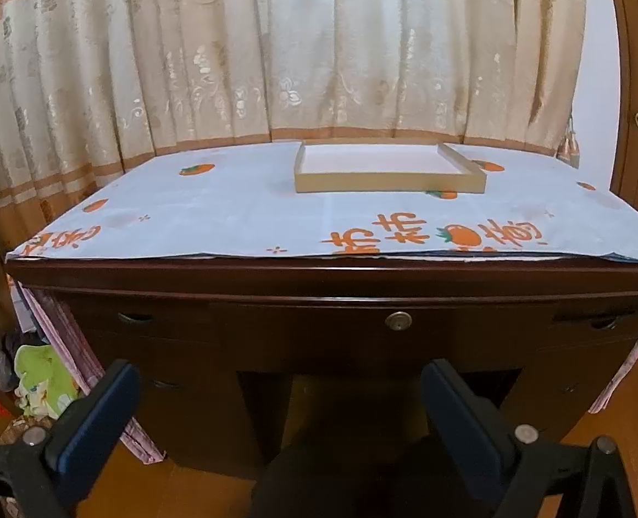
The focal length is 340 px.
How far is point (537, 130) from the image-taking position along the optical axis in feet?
2.458

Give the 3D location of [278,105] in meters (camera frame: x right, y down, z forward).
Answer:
(-0.094, -0.387, 0.781)

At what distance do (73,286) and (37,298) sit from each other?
0.520 ft

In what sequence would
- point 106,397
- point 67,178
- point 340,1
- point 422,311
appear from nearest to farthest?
point 106,397, point 422,311, point 340,1, point 67,178

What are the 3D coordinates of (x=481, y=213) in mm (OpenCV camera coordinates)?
(228, -64, 427)

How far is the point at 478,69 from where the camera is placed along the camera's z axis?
0.683m

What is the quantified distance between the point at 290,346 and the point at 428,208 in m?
0.259

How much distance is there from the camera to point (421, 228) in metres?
0.386

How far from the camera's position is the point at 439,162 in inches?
24.94

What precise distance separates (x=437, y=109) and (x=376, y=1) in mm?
311

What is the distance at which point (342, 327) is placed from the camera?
38.1cm

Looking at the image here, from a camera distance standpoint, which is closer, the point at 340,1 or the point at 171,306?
the point at 171,306

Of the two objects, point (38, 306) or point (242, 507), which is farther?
point (242, 507)

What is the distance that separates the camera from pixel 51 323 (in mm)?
467

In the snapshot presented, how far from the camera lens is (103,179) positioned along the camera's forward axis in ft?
2.684

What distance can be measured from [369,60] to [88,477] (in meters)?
0.866

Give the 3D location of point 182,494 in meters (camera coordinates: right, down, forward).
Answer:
(-0.365, 0.670, 0.722)

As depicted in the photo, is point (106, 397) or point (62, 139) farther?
point (62, 139)

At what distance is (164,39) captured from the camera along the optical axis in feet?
2.126

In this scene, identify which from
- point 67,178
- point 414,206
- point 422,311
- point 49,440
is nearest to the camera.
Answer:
point 49,440

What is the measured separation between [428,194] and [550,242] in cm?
20.2

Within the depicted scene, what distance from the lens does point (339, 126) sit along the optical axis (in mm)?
813

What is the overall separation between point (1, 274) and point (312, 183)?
1476mm
